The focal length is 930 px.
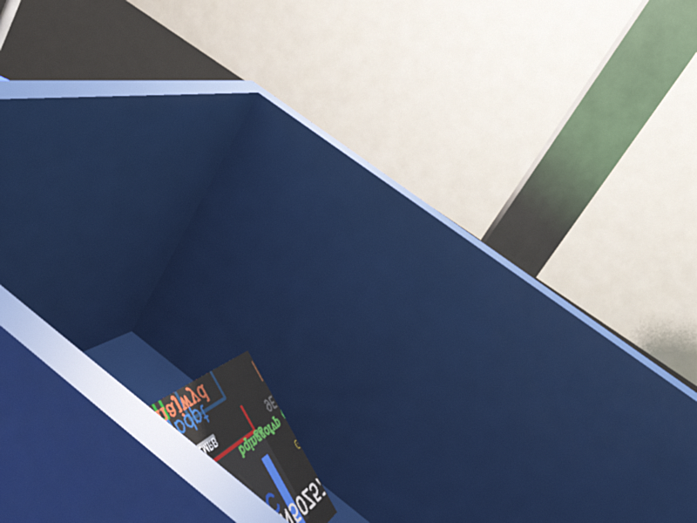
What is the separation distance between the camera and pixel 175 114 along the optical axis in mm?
435

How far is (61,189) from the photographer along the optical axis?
0.39 metres

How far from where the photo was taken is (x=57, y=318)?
0.46 meters

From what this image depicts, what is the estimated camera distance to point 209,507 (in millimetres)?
203

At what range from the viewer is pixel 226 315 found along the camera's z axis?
0.53m

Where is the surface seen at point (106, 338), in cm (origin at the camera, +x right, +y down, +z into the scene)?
(-13.9, 4.4, 53.2)

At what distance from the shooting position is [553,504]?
477mm

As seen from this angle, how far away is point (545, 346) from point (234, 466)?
6.53 inches

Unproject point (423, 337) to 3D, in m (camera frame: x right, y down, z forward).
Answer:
(0.040, 0.040, 0.488)

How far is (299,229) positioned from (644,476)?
21.7 centimetres

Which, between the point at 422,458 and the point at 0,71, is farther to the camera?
the point at 0,71

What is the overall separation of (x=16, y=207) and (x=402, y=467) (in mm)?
250

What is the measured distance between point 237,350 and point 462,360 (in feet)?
0.43

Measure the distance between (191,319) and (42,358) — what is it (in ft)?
1.07

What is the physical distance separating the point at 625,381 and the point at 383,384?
127mm

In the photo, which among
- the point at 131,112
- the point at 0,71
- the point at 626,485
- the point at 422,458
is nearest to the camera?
the point at 131,112

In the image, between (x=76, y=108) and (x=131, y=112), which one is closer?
(x=76, y=108)

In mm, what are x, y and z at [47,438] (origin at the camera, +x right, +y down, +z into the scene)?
(-70, 41, 217)

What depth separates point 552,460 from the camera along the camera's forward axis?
0.47 meters

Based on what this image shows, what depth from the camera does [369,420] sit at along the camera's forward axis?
508mm

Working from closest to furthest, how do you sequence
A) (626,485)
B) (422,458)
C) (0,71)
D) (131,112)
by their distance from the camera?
1. (131,112)
2. (626,485)
3. (422,458)
4. (0,71)

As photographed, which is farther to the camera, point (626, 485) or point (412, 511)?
point (412, 511)

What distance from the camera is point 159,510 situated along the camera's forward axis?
208 millimetres
